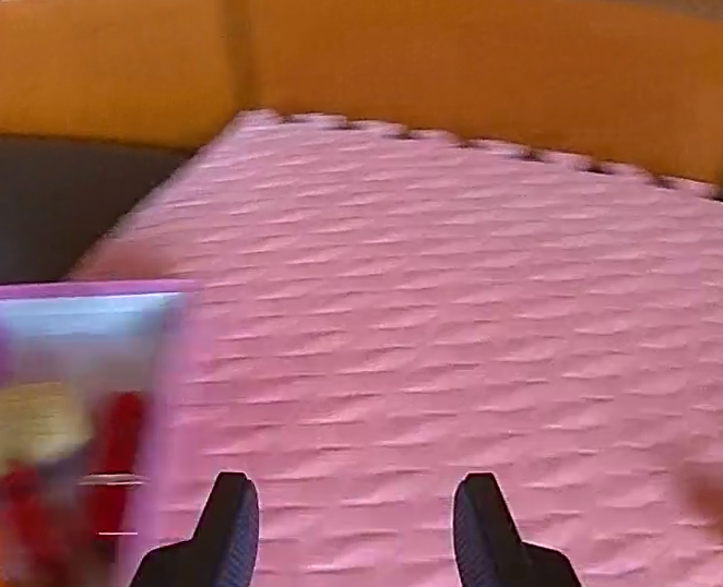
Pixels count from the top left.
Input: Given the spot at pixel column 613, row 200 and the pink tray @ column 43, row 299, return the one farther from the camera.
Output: The spot at pixel column 613, row 200
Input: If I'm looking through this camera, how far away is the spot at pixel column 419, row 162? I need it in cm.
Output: Approx. 43.5 centimeters
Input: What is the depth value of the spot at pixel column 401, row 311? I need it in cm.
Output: Approx. 32.2 centimeters
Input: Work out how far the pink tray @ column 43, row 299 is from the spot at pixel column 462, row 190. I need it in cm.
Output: Approx. 24.9 centimeters
